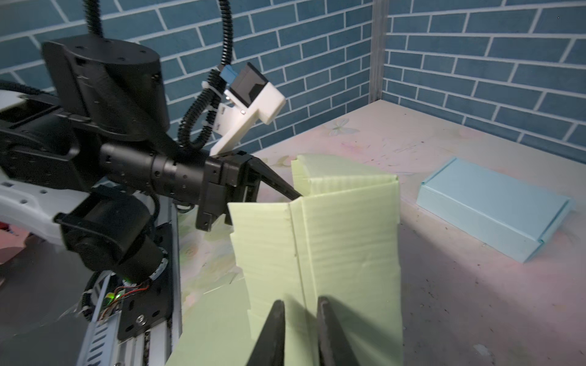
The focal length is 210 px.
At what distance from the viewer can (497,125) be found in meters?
0.499

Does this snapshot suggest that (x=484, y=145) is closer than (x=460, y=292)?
No

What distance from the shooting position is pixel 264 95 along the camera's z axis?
0.198 metres

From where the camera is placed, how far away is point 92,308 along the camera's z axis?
333mm

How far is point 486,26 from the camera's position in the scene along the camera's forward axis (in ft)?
1.468

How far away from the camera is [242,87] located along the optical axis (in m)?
0.197

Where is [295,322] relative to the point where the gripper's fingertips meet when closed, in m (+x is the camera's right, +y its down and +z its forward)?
(0.000, 0.007, 0.003)

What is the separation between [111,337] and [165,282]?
0.088 meters

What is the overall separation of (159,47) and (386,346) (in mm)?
620

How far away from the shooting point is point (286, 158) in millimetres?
560

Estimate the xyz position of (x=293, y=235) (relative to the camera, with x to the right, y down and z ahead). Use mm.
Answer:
(-2, 18, 89)

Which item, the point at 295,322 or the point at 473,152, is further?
the point at 473,152

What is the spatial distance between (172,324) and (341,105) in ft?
2.450

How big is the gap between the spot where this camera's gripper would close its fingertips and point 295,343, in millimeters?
19

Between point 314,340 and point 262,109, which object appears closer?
point 314,340

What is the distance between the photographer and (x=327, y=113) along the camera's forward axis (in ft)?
2.462

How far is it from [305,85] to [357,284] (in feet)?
2.185

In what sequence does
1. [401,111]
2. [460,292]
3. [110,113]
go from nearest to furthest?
[110,113] < [460,292] < [401,111]

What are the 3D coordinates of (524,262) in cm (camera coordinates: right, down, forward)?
(29.8, 8.7, 27.1)

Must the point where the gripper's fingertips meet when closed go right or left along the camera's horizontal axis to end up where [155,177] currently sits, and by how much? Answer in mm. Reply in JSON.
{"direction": "left", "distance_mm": 137}

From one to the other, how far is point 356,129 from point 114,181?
0.561 metres

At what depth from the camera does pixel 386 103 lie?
70.3 cm

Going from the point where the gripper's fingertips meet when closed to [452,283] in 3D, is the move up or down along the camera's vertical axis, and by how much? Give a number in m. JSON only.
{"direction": "down", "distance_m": 0.062}

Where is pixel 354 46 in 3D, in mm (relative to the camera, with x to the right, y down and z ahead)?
(184, -438, 668)

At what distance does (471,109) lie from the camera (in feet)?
1.755

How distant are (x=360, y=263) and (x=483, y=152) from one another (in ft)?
1.709

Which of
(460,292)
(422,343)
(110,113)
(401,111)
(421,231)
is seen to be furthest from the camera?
(401,111)
